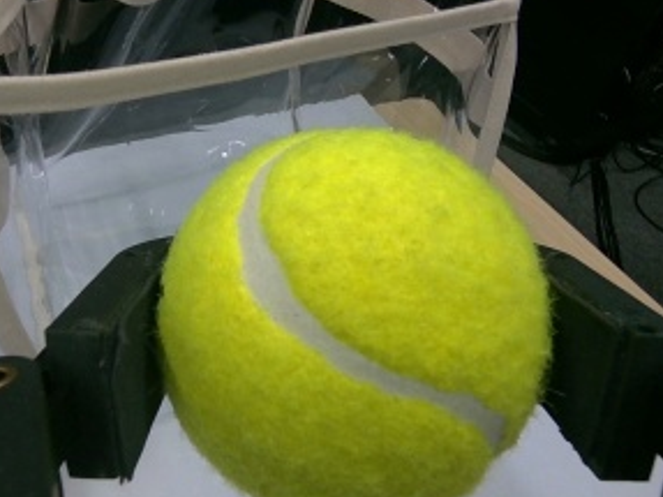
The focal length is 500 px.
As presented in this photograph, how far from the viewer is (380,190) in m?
0.069

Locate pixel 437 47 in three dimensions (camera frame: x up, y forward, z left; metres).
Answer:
(0.129, 0.326, -0.068)

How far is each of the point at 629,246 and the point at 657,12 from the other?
585 mm

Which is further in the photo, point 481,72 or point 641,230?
point 641,230

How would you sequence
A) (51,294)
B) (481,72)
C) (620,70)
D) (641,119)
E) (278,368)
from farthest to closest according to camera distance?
(641,119) → (620,70) → (51,294) → (481,72) → (278,368)

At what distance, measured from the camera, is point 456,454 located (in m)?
0.066

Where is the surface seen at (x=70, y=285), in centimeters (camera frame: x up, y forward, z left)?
(-2.6, 33.6, 18.1)

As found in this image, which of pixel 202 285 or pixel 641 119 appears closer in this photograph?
pixel 202 285

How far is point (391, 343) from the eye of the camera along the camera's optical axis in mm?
62

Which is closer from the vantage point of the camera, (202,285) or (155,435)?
(202,285)

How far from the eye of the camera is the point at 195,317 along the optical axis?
68mm

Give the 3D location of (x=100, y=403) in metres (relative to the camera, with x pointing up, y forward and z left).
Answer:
(-0.021, 0.065, 0.031)

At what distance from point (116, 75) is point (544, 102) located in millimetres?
1594

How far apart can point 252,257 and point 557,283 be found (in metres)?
0.053

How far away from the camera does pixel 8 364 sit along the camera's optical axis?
0.063 m

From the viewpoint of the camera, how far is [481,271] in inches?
2.66

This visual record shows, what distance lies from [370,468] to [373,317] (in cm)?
2.0

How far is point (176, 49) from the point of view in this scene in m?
0.330

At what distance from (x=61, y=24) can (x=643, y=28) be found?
4.815 feet

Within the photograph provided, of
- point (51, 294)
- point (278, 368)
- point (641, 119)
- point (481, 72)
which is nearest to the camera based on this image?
point (278, 368)

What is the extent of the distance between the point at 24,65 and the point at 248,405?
0.823ft

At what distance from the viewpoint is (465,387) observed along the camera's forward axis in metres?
0.065

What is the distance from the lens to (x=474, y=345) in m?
0.065
